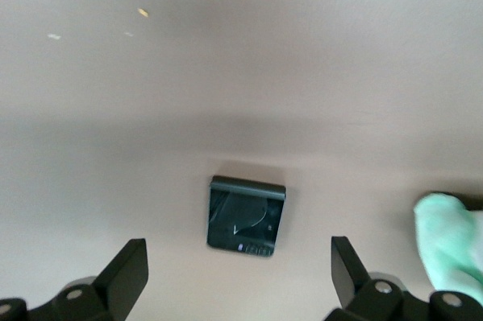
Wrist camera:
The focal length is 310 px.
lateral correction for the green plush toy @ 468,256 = right
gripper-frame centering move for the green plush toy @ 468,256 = right: 16.2 cm, down: 3.9 cm
